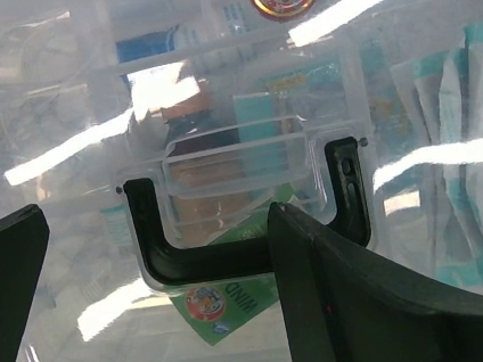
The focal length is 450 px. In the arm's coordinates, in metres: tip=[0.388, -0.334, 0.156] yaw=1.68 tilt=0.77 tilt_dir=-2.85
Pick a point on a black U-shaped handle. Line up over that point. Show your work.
Black U-shaped handle: pixel (172, 265)
Going straight down, the gripper lands at: (161, 207)
Error right in the image ≈ 0.005 m
Error up in the image ≈ -0.021 m
Image right, in the arm's axes = (cos(yaw), sin(yaw)) = (cos(1.68), sin(1.68)) = (-0.109, 0.994)
Image up, in the arm's axes = (-sin(yaw), cos(yaw)) = (-0.994, -0.109)
Move = error right · image right + error up · image up = 0.005 · (-0.109, 0.994) + (-0.021) · (-0.994, -0.109) = (0.020, 0.007) m
Goal = tip + move = (0.388, -0.334) + (0.020, 0.007) = (0.408, -0.327) m
Distance to move = √(0.020² + 0.007²) = 0.021 m
Already lined up (within 0.02 m)? 0.021 ≥ 0.02, so no
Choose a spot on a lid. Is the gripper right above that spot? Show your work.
Lid: pixel (56, 60)
Going straight down, the gripper lands at: (161, 207)
Error right in the image ≈ -0.096 m
Error up in the image ≈ 0.063 m
Image right, in the arm's axes = (cos(yaw), sin(yaw)) = (cos(1.68), sin(1.68)) = (-0.109, 0.994)
Image up, in the arm's axes = (-sin(yaw), cos(yaw)) = (-0.994, -0.109)
Move = error right · image right + error up · image up = -0.096 · (-0.109, 0.994) + 0.063 · (-0.994, -0.109) = (-0.052, -0.102) m
Goal = tip + move = (0.388, -0.334) + (-0.052, -0.102) = (0.336, -0.436) m
Distance to move = √((-0.052)² + (-0.102)²) = 0.114 m
Lined up (within 0.02 m)? 0.114 ≥ 0.02, so no
